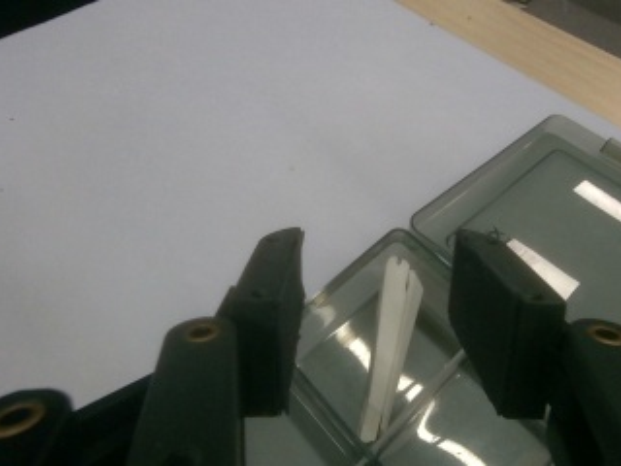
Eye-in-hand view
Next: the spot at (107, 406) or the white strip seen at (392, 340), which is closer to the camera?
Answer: spot at (107, 406)
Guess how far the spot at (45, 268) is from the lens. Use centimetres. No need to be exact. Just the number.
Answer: 21
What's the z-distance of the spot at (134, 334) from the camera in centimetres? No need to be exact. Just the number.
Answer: 19
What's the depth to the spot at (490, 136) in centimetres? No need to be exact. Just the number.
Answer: 24
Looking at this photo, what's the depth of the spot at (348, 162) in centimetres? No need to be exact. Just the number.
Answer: 24
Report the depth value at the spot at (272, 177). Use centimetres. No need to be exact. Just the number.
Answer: 24
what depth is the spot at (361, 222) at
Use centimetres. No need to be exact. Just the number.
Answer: 22
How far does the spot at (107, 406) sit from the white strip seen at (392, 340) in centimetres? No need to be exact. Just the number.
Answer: 12
